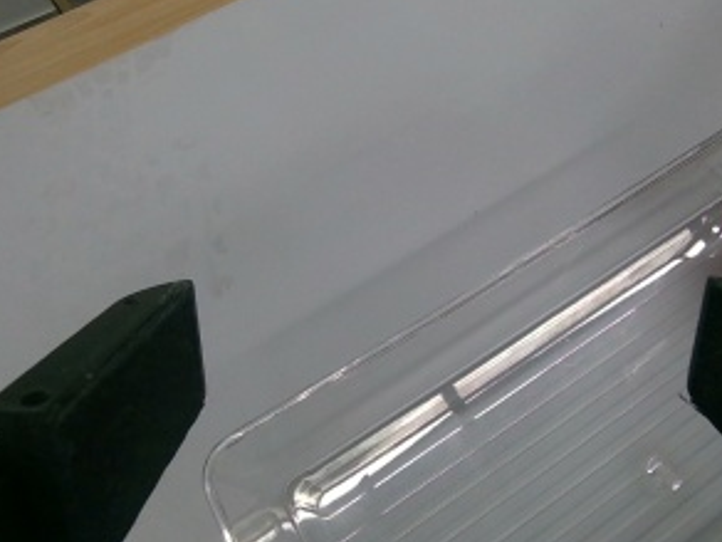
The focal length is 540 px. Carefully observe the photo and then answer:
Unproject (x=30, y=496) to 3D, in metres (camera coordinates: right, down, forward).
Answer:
(-0.037, 0.025, 0.061)

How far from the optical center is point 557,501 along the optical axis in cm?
19.6

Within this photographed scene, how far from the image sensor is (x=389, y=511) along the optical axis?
0.202 metres

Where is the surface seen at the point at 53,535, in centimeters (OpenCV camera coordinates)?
(-3.5, 3.0, 6.2)

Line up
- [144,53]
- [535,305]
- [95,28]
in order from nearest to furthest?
1. [535,305]
2. [144,53]
3. [95,28]

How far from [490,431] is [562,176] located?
13.0cm

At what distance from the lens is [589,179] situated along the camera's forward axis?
25.8cm

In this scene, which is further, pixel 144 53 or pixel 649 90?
pixel 144 53

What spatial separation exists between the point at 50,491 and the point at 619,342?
21.4 cm

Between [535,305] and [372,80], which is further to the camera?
[372,80]

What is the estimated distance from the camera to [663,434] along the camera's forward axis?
20.1cm

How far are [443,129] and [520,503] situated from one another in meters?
0.183

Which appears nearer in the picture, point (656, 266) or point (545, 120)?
point (656, 266)

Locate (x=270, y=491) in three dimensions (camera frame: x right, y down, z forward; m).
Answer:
(-0.035, 0.086, 0.210)

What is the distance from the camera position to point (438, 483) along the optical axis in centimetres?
20.4

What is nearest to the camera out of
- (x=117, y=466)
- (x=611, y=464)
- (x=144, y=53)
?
(x=117, y=466)

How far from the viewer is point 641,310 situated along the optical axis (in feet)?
0.737

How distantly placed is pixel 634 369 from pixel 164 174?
247 mm

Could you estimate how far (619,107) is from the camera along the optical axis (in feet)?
0.904

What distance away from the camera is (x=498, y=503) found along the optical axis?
198 millimetres

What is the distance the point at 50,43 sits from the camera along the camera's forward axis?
37.7 cm

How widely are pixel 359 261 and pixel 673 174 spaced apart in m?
0.159

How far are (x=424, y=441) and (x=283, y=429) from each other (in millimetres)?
58
